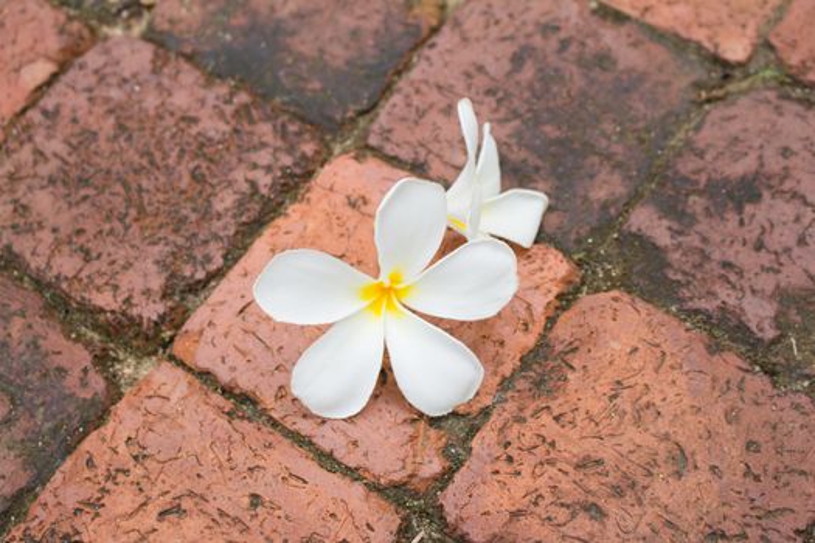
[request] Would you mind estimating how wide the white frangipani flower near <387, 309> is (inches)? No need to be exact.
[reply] 3 inches
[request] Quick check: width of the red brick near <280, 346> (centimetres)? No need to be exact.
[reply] 10 centimetres
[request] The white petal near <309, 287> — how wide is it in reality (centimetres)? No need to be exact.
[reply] 2 centimetres
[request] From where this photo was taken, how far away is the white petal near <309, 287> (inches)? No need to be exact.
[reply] 17 inches
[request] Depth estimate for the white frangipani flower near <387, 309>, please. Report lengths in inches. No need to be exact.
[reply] 18 inches
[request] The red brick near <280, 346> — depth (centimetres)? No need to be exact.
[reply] 48 centimetres
